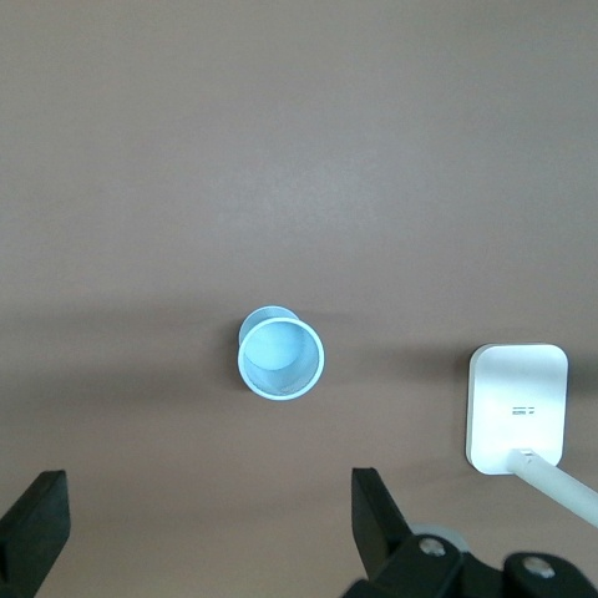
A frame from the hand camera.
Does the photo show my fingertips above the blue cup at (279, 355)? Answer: no
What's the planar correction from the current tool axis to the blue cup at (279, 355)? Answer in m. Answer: 0.060 right and 0.055 down
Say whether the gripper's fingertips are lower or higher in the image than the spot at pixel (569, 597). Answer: higher
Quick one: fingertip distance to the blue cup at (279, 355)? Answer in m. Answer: 0.426
